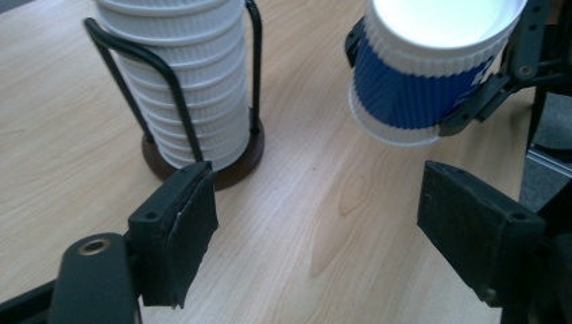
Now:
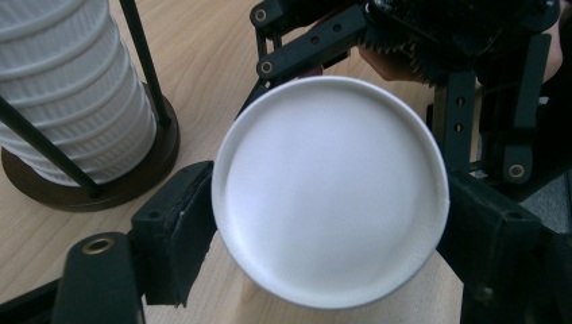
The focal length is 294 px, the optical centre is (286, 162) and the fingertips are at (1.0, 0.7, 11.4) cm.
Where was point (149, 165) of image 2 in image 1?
[242, 163]
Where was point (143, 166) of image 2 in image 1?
[238, 163]
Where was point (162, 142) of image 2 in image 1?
[252, 146]
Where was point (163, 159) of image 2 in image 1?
[251, 161]
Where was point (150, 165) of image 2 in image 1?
[243, 164]
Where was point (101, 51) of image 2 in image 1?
[229, 63]
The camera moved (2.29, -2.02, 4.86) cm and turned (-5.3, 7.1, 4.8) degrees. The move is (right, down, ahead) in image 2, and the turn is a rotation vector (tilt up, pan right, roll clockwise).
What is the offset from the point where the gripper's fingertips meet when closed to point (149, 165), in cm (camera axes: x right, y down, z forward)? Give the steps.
Match in image 1: (242, 163)
Lens distortion: small
With the camera's turn undone = (242, 163) rotated by (5.3, -7.1, -4.8) degrees = (203, 141)
Shift in x = 203 − 149 = 54 px
Pixels from centre = 203 − 286 = -83 px
Depth = (focal length × move right − pixels from centre × move ahead) ÷ shift = (294 × 2.29 − (-83) × 4.86) ÷ 54 = (673.26 − (-403.38)) ÷ 54 = 1076.64 ÷ 54 = 19.9 cm
Right of the camera = (x − centre x) × depth ÷ focal length = (149 − 286) × 19.9 ÷ 294 = -9.3 cm
Down from the camera = (y − centre y) × depth ÷ focal length = (165 − 162) × 19.9 ÷ 294 = 0.2 cm
From the fingertips = (right, down, depth) − fingertips = (-9.3, 0.2, 19.9) − (1.0, 0.7, 11.4) = (-10.3, -0.5, 8.5) cm
Between the fingers? no
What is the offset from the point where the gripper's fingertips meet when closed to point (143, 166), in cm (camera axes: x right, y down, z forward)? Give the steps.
Match in image 1: (238, 163)
Lens distortion: small
With the camera's turn undone = (238, 163) rotated by (5.3, -7.1, -4.8) degrees = (199, 141)
Shift in x = 199 − 143 = 56 px
Pixels from centre = 199 − 286 = -87 px
Depth = (focal length × move right − pixels from centre × move ahead) ÷ shift = (294 × 2.29 − (-87) × 4.86) ÷ 56 = (673.26 − (-422.82)) ÷ 56 = 1096.08 ÷ 56 = 19.6 cm
Right of the camera = (x − centre x) × depth ÷ focal length = (143 − 286) × 19.6 ÷ 294 = -9.5 cm
Down from the camera = (y − centre y) × depth ÷ focal length = (166 − 162) × 19.6 ÷ 294 = 0.3 cm
From the fingertips = (right, down, depth) − fingertips = (-9.5, 0.3, 19.6) − (1.0, 0.7, 11.4) = (-10.5, -0.4, 8.2) cm
Between the fingers? no
